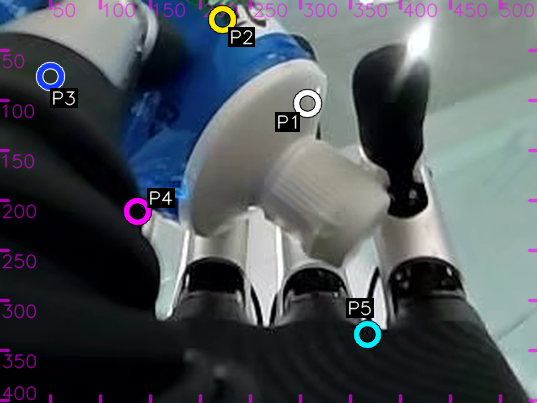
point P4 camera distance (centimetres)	7.1
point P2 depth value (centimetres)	11.9
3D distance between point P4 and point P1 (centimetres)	6.3
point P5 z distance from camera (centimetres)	8.2
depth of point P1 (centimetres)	12.2
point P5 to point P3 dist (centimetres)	5.8
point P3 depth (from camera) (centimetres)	7.0
